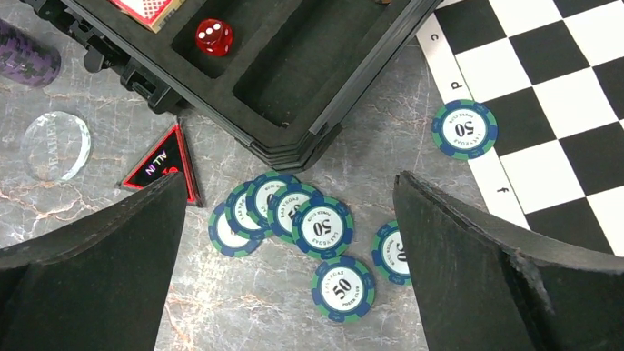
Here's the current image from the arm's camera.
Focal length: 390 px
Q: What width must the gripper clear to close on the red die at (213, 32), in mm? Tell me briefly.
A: The estimated width of the red die at (213, 32) is 23 mm.
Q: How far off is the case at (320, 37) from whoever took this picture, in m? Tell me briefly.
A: Seen from the camera, the case at (320, 37) lies at a depth of 0.249 m.
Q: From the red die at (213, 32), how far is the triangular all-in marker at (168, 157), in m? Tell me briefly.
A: Straight-line distance, the red die at (213, 32) to the triangular all-in marker at (168, 157): 0.101 m.
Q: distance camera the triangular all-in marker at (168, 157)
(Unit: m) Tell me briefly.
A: The camera is separated from the triangular all-in marker at (168, 157) by 0.286 m.
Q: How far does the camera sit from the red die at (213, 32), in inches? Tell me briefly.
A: In camera coordinates, the red die at (213, 32) has a depth of 9.5 in.
